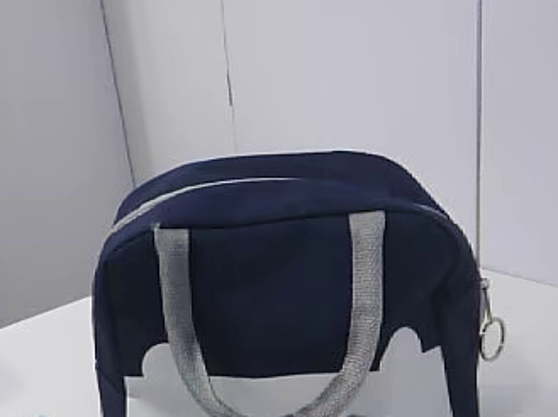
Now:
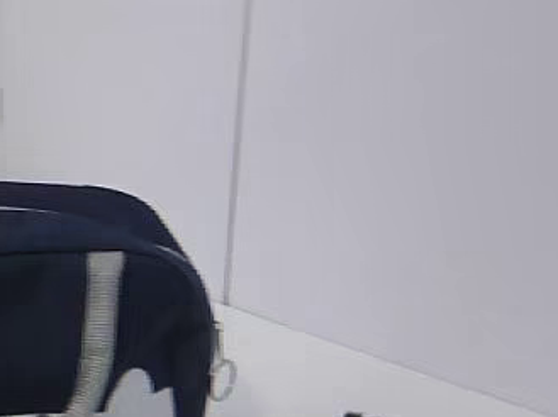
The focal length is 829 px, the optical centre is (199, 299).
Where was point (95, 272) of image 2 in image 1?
[357, 232]
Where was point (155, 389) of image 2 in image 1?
[424, 348]
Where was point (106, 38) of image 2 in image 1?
[338, 6]
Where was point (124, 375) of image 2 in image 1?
[394, 334]
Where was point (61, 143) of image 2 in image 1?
[297, 118]
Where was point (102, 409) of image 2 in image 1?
[375, 368]
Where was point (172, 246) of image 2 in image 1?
[429, 203]
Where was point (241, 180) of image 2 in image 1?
[491, 133]
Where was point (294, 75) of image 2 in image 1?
[547, 13]
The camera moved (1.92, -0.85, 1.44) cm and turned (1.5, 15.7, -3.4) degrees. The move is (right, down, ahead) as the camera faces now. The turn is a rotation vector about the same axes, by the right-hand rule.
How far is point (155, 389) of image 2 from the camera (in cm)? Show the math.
Match in image 1: (424, 348)
Lens distortion: small
With the camera's turn undone = (424, 348) rotated by (-1.5, -15.7, 3.4) degrees = (188, 374)
Parallax in x = 188 - 155 = 33 px
Pixels from centre = 188 - 199 = -11 px
Depth = (focal length · move right - pixels from centre · move ahead) / parallax = (829 · 1.92 - (-11) · 1.44) / 33 = (1591.68 - (-15.84)) / 33 = 1607.52 / 33 = 48.7 cm
